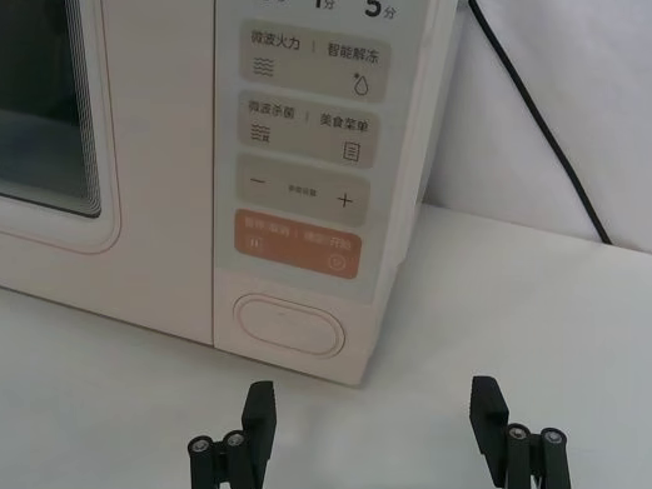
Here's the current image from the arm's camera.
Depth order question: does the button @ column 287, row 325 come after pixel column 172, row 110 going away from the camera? Yes.
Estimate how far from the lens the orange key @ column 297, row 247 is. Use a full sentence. Seen from the camera, the orange key @ column 297, row 247 lies at a depth of 22.3 centimeters.
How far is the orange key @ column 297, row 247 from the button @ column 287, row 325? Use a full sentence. Between the orange key @ column 297, row 247 and the button @ column 287, row 325, the distance is 4.5 centimeters.
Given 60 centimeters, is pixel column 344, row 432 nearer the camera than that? Yes.
